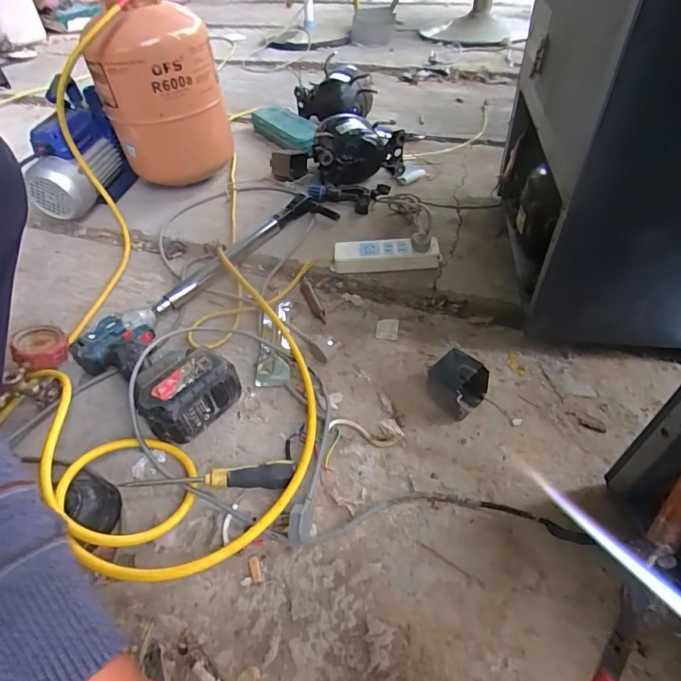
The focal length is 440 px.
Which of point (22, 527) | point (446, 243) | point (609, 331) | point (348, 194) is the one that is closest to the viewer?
point (22, 527)

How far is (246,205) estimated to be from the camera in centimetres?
95.8

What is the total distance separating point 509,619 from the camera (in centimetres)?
41.8

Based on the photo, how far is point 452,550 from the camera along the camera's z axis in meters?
0.471

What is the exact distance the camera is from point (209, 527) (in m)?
0.510

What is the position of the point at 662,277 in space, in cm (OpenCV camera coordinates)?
(37.9, -7.5, 51.4)

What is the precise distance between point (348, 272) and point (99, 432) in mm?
461

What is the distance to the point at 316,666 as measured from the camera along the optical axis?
0.416 m

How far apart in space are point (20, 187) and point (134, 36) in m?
0.551

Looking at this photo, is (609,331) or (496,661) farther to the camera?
(609,331)

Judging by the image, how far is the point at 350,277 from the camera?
2.560 ft

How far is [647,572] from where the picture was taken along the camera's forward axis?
28.4 cm

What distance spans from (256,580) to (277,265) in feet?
1.750

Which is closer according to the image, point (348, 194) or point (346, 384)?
point (346, 384)

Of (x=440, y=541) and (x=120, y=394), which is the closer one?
(x=440, y=541)

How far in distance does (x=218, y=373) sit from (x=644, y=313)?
0.552m

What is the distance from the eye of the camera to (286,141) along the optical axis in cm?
110.4

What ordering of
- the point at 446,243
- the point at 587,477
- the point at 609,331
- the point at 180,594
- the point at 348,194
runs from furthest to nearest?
the point at 348,194 → the point at 446,243 → the point at 609,331 → the point at 587,477 → the point at 180,594

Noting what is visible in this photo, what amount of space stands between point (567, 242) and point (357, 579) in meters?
0.448

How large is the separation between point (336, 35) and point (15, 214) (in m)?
1.915

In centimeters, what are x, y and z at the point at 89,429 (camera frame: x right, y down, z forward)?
(-34.8, 12.4, 60.7)

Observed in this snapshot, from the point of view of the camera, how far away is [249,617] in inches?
17.52

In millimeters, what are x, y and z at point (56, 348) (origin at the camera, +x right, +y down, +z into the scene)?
(-427, 12, 659)
